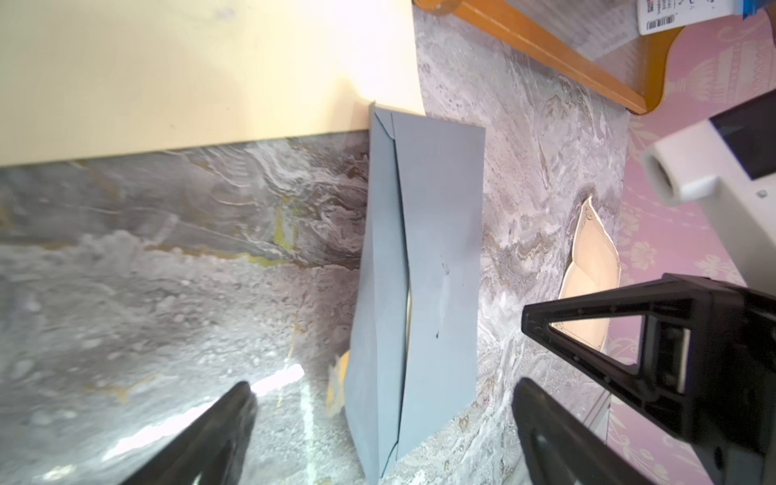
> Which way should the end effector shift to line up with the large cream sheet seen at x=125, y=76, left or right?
left
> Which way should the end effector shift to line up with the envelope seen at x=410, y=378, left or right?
right
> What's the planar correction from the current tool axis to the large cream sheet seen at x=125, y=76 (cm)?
left 8.7 centimeters; up 9.2 centimeters
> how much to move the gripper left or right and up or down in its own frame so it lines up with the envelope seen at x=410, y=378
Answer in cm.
right 1.8 centimeters; down 8.3 centimeters
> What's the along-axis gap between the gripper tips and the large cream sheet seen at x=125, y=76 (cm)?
4.2 centimeters
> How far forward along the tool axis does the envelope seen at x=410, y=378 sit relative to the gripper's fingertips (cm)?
6.9 centimeters
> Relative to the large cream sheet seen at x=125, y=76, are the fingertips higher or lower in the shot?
lower
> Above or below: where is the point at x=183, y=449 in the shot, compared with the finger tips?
below
